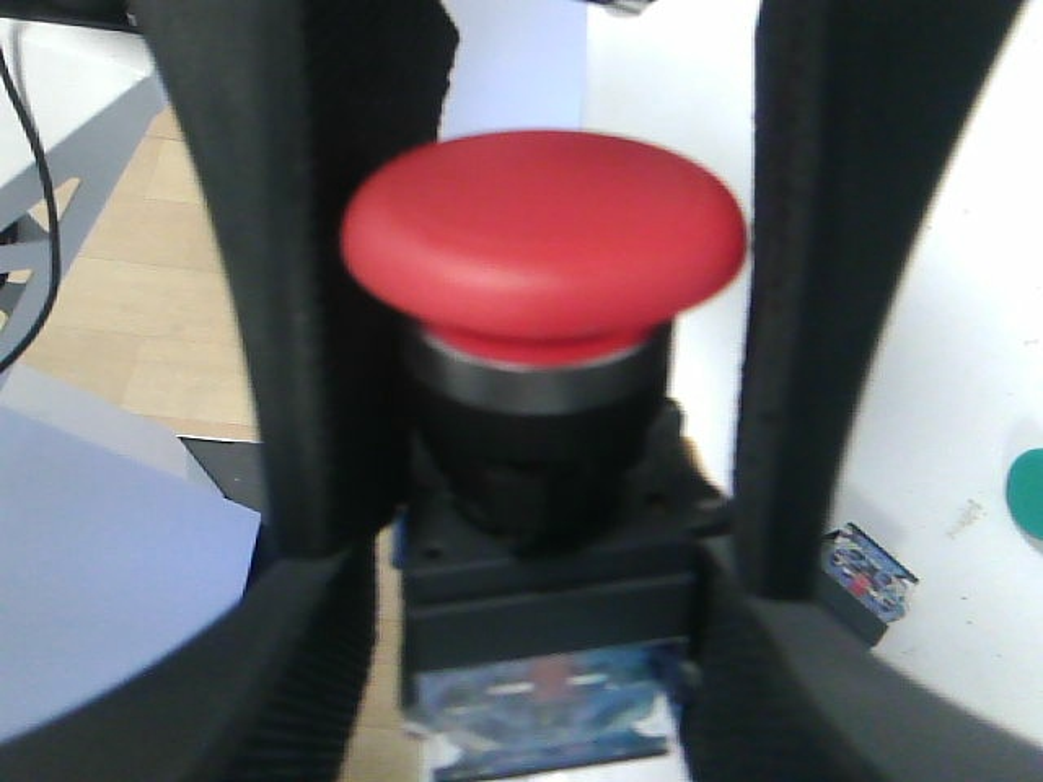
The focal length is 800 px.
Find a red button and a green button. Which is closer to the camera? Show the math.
Red button: pixel (541, 248), depth ≈ 6.6 cm
Green button: pixel (1027, 471), depth ≈ 34.2 cm
Depths: 6.6 < 34.2
Closer to the camera: red button
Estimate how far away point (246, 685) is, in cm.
7.5
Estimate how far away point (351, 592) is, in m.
0.10
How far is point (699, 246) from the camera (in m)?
0.07
